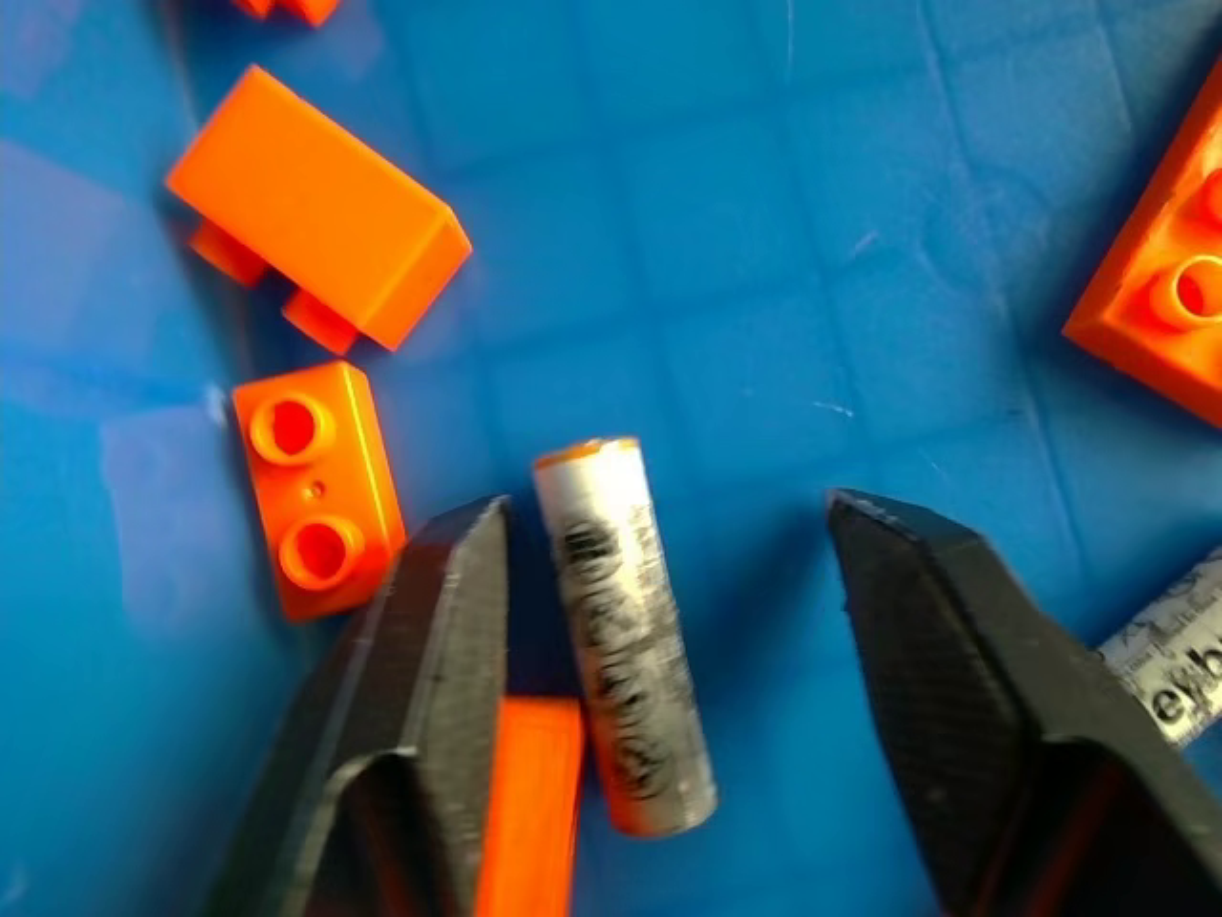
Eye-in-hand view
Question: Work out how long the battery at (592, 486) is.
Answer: That's around 5.0 cm.

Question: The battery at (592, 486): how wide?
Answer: roughly 1.3 cm

